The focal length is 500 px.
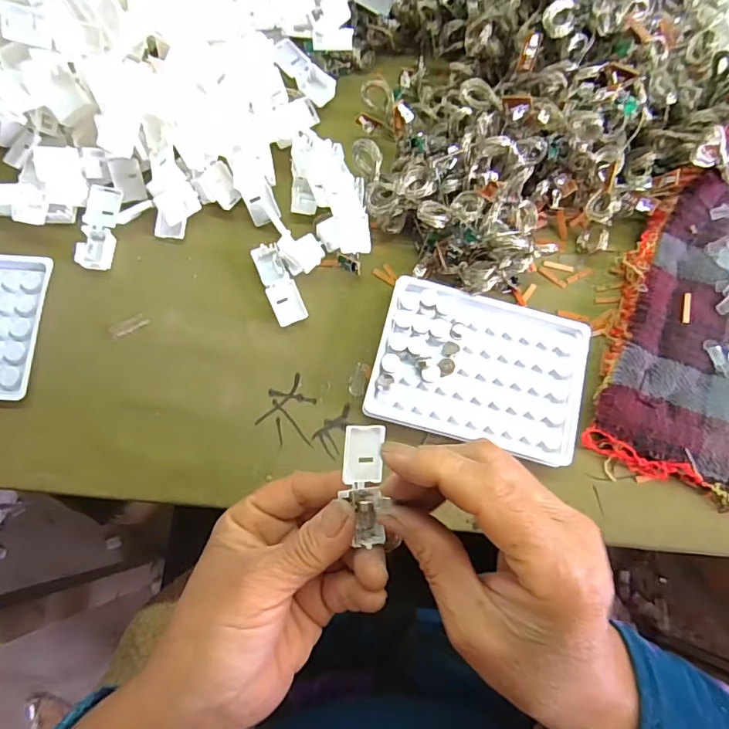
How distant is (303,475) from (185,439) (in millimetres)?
95

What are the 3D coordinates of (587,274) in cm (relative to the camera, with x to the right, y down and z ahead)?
(15.8, -6.4, 35.4)

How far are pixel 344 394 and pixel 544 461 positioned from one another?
0.428 ft

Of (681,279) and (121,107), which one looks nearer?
(121,107)

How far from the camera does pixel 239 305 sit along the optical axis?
0.328 m

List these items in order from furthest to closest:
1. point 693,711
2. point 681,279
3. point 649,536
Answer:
point 681,279 → point 649,536 → point 693,711

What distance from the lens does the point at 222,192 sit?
337mm

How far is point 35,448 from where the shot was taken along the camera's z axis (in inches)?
11.73

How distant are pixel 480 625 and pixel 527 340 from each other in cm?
18.9

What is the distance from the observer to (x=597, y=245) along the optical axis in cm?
35.1

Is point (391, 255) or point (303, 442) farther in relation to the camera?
point (391, 255)

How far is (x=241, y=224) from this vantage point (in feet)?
1.137

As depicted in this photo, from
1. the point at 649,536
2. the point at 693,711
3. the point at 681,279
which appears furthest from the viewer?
the point at 681,279

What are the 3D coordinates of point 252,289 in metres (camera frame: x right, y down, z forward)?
(-0.075, -0.050, 0.333)

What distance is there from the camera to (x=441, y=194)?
32.7 cm

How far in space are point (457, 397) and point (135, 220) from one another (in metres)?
0.245

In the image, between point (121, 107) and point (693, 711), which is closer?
point (693, 711)

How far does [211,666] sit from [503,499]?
140 mm

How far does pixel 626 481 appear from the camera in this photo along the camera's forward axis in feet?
1.042

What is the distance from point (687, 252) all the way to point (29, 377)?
439 mm

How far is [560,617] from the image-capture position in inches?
6.76

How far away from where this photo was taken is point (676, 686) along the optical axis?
0.223 metres

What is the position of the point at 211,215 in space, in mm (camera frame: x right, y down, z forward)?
(-106, -103, 344)
